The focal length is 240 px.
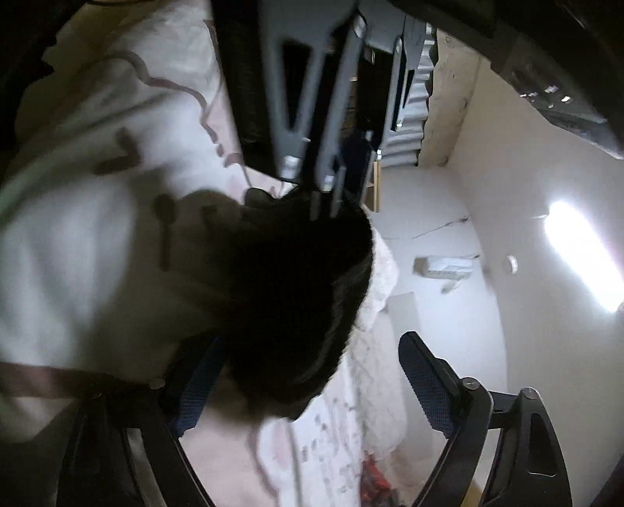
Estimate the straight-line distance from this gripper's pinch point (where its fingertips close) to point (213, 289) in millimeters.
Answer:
70

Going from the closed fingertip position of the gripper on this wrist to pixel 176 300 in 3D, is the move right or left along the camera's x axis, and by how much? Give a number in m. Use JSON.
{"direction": "left", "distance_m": 0.074}

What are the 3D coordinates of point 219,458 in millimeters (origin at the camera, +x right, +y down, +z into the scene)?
(-52, 104, 93)

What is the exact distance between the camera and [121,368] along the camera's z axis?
66mm

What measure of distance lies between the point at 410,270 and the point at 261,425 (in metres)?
1.397

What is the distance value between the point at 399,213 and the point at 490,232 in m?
0.614

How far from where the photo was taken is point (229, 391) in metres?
0.130

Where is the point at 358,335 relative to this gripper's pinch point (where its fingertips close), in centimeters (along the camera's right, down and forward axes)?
(16.9, 22.4, 76.5)

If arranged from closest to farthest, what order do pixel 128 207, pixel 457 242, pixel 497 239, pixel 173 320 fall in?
pixel 128 207 < pixel 173 320 < pixel 497 239 < pixel 457 242

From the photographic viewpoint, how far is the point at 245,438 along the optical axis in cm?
12.5

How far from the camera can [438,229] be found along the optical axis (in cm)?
140.7

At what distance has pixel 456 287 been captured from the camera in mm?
1293

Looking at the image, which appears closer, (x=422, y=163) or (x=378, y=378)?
(x=378, y=378)

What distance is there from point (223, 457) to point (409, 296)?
1.406m

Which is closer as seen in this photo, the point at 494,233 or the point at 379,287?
the point at 379,287

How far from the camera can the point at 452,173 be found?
1.437 meters

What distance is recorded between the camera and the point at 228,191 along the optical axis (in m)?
0.189

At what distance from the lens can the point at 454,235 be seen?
4.504 feet

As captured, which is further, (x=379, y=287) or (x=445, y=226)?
(x=445, y=226)

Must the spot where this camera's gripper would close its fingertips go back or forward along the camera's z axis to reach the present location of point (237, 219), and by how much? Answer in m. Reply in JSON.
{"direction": "forward", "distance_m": 0.057}

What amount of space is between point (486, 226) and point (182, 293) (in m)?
1.591

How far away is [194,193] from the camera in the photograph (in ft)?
0.455

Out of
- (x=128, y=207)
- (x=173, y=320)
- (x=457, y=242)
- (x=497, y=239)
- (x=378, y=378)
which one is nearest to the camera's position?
(x=128, y=207)

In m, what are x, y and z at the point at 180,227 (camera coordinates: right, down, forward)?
(-0.078, -0.023, 0.123)

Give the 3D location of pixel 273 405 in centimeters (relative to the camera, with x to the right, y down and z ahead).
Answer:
(-3.4, 11.7, 17.9)

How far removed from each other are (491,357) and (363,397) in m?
0.998

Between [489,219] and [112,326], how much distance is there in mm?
1593
